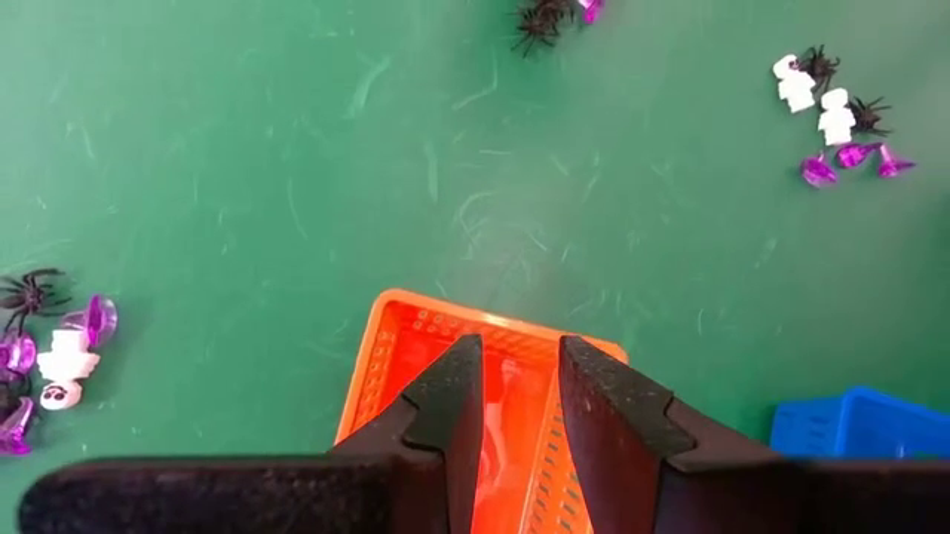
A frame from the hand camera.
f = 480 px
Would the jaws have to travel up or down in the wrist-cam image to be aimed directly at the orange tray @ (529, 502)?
down
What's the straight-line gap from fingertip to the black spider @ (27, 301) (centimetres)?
about 24.7 centimetres
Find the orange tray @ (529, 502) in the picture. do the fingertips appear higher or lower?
higher
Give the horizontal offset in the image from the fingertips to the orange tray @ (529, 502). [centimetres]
right by 1.5 centimetres
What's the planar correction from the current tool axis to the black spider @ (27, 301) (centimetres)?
left by 22.1 centimetres, then down by 3.3 centimetres
